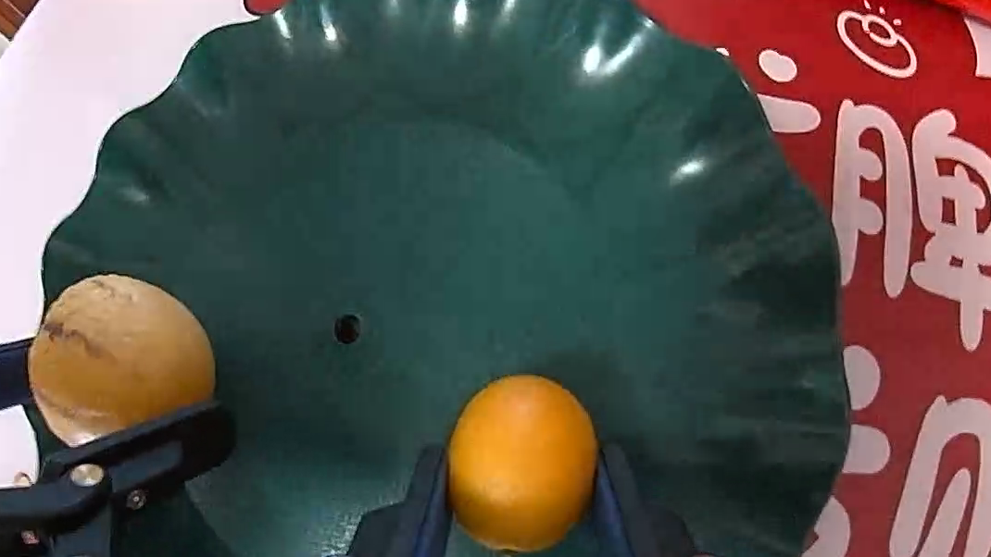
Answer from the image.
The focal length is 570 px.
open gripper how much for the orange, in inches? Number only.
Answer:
1
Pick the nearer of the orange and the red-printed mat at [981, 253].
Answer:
orange
